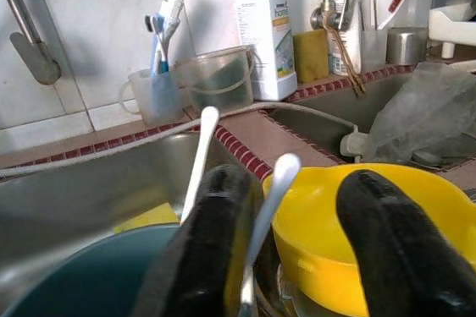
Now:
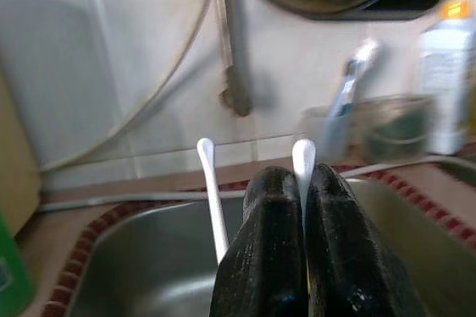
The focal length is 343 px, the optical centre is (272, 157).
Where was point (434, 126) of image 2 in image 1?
[255, 74]
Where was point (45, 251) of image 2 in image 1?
out of view
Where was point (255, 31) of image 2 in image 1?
out of view
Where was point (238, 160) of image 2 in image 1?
[73, 132]
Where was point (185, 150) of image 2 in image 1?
[8, 128]
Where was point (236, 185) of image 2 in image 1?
[61, 156]
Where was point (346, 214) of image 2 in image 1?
on the gripper
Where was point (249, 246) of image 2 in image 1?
on the gripper
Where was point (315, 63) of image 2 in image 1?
[133, 25]
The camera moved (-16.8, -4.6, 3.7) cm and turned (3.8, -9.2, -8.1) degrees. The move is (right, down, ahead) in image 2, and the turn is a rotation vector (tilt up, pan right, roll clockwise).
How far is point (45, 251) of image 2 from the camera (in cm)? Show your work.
Same point in image 1: out of view, so can't triangulate
Depth by eye ≈ 36.9 cm
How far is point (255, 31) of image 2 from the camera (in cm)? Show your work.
Same point in image 1: out of view, so can't triangulate
Depth by eye ≈ 49.3 cm
